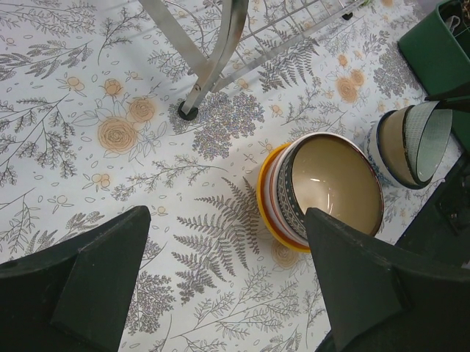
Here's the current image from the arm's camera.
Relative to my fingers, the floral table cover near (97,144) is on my left.
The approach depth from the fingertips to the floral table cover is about 133 millimeters.
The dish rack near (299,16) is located 440 millimeters from the end effector's fingertips.
